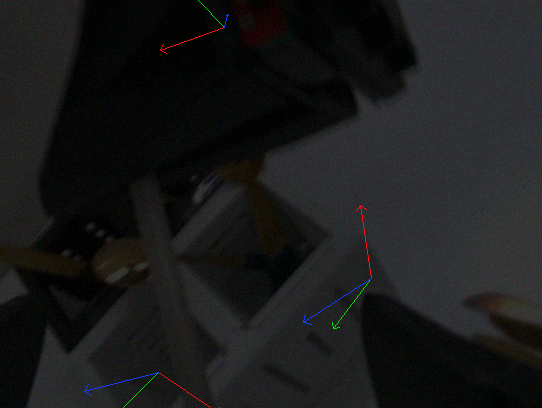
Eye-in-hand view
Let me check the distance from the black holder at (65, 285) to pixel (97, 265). 122 mm.
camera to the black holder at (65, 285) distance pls 439 mm.
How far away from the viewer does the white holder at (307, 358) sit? 352 mm.
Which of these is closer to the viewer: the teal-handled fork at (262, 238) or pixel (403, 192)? The teal-handled fork at (262, 238).
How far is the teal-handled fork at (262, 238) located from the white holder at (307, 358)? 86 mm.
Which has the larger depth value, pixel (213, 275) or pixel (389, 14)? Pixel (213, 275).
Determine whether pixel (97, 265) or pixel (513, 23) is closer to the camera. Pixel (97, 265).
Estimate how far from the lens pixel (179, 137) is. 130 mm.
